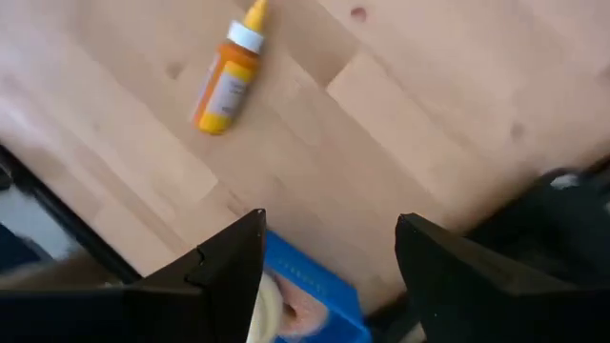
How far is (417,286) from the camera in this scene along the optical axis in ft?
0.288

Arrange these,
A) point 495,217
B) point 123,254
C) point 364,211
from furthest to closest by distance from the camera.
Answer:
point 123,254 > point 364,211 > point 495,217

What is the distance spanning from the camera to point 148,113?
0.323m

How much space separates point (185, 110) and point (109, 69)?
0.313 feet

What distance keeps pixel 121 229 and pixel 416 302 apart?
38.7cm

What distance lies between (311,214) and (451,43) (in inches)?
7.52

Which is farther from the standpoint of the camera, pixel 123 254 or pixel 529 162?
pixel 123 254

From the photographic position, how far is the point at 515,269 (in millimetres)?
64

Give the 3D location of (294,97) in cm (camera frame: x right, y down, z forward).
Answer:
(-0.9, -6.5, 28.0)

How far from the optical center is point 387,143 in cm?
27.0

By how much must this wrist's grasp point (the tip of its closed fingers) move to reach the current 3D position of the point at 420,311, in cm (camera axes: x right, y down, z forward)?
(2.2, 2.1, -2.2)

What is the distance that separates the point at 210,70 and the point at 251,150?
84 millimetres

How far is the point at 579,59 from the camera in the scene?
8.66 inches

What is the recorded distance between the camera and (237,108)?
29.2cm

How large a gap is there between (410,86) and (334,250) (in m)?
0.170

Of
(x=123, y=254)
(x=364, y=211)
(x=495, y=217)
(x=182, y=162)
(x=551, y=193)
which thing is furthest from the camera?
(x=123, y=254)

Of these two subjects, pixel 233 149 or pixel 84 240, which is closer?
pixel 233 149

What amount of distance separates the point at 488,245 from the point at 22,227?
1.826 feet

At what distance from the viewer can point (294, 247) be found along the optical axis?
1.055 feet

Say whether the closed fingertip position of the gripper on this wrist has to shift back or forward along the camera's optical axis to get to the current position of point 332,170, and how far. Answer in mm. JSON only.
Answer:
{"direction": "forward", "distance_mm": 180}

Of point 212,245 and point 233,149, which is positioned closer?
point 212,245

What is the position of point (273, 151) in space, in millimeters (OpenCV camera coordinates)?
(-29, -17, 299)

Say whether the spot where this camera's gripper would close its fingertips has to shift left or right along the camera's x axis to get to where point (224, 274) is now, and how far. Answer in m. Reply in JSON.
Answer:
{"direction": "left", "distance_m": 0.027}

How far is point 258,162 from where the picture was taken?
1.003 feet

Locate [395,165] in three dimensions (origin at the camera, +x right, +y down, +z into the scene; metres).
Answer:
(0.081, -0.003, 0.273)

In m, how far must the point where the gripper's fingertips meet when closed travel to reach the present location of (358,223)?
0.195

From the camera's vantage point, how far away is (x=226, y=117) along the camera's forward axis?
283mm
